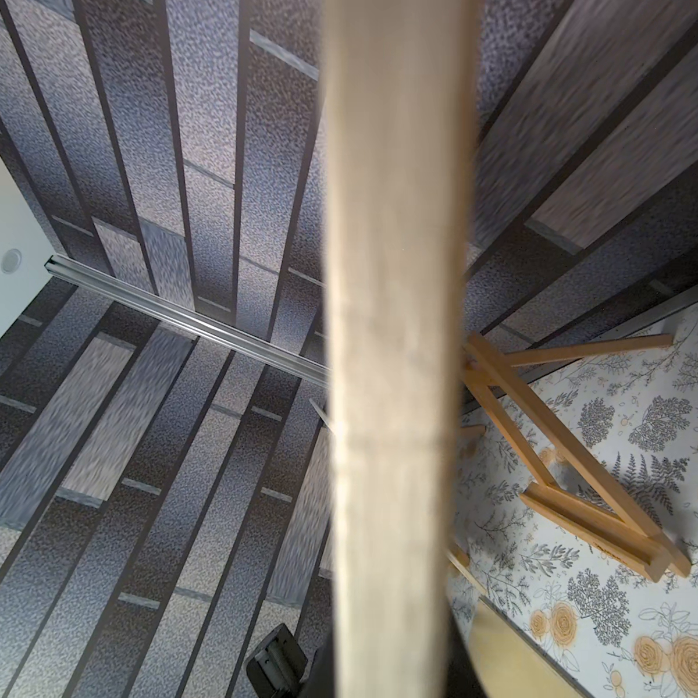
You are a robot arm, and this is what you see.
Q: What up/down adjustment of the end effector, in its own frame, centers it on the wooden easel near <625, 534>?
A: 216 mm down
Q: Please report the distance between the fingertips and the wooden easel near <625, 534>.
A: about 362 mm
